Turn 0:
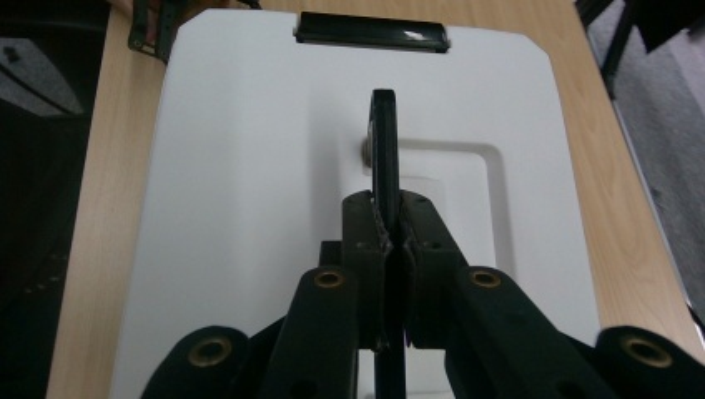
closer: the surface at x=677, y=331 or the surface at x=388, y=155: surface at x=388, y=155
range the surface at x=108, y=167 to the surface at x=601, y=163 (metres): 0.533
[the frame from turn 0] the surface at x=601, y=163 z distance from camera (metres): 0.425
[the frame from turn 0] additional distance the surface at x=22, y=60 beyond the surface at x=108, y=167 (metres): 0.770
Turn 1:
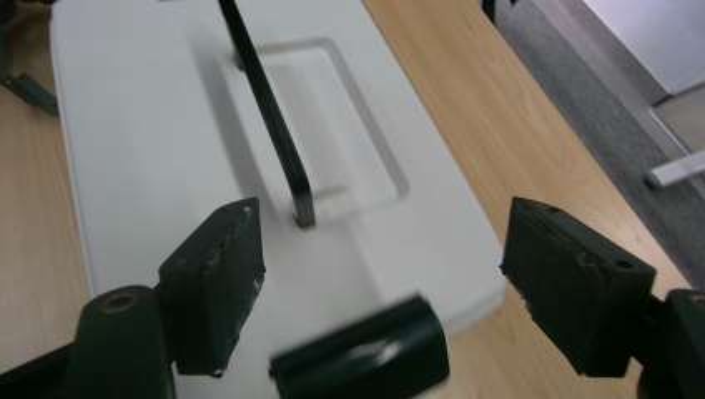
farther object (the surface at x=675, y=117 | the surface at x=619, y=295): surface at x=675, y=117
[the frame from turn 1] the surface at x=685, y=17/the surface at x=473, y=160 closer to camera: surface at x=473, y=160
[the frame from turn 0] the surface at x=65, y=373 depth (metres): 0.280
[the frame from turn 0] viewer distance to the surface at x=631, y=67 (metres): 1.449
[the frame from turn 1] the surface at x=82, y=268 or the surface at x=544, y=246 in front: surface at x=544, y=246
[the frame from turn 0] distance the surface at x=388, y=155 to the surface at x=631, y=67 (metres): 1.826
